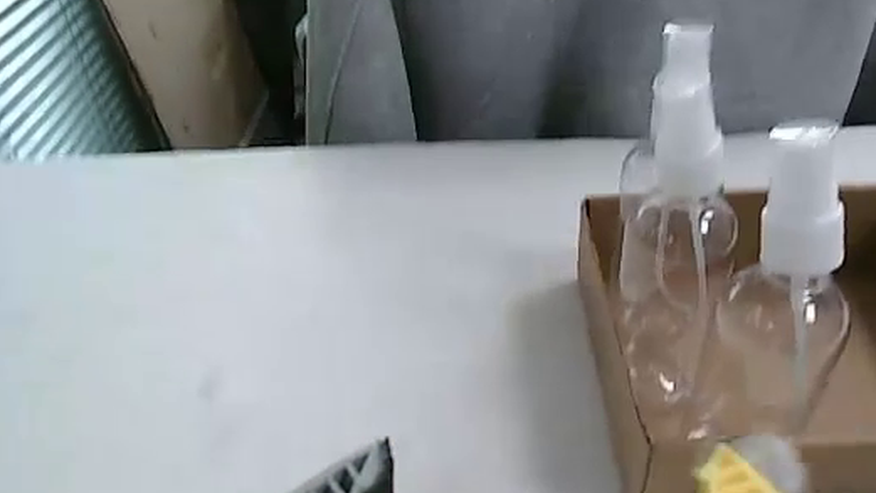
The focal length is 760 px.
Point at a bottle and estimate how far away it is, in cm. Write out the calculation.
Position in the image: (678, 241)
Endpoints: (670, 407), (685, 25)
Apparent size = √((685 - 670)² + (407 - 25)²) = 382 px
Physical size ≈ 15.0 cm
Distance from the camera = focal length × physical size / apparent size = 760 × 15.0 / 382 = 29.8 cm
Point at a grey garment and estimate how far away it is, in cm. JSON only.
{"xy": [473, 15], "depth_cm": 50.0}
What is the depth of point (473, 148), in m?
0.50
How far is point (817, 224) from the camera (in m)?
0.21
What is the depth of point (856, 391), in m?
0.33
